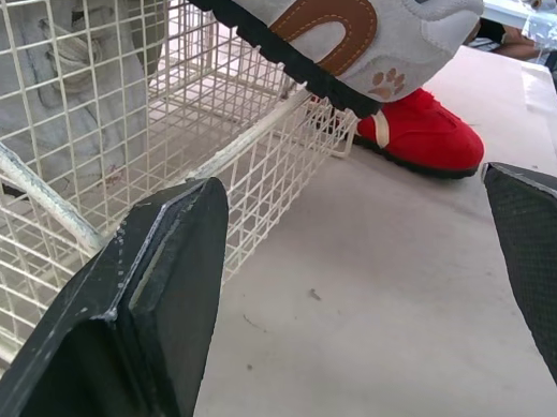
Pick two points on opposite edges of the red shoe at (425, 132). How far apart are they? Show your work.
True size ≈ 6.1 cm
Edge pixels: (407, 168), (440, 104)
Size in pixels = √((440 − 407)² + (168 − 104)²) = 72 px
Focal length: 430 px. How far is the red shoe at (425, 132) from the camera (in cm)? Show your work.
Depth = focal length × true size / size in pixels = 430 × 6.1 / 72 = 36.4 cm
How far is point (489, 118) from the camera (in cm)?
46.9
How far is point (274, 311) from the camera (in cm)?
21.2
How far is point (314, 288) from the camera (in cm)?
22.8
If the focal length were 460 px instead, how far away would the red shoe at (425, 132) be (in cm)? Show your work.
Depth = focal length × true size / size in pixels = 460 × 6.1 / 72 = 39.0 cm
